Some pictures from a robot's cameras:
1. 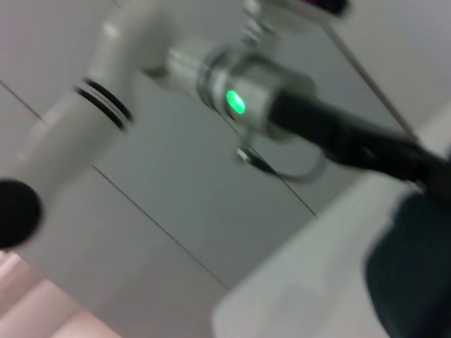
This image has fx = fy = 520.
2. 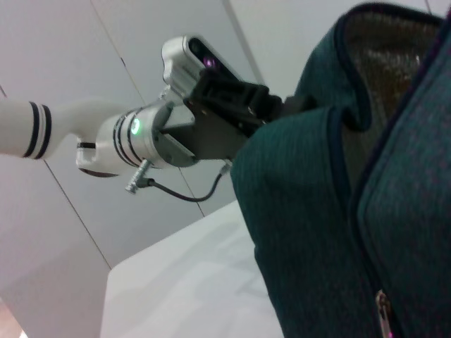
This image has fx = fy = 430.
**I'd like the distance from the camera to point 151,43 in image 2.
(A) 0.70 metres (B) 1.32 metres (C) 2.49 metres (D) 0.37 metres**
B

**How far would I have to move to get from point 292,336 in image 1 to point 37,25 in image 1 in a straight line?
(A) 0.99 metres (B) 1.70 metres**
A

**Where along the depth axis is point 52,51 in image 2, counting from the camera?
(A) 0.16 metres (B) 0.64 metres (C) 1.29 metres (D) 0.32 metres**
C

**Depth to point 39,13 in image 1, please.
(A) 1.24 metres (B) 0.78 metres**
A

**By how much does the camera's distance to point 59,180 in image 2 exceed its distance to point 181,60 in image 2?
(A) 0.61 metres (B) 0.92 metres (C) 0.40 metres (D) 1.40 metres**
B

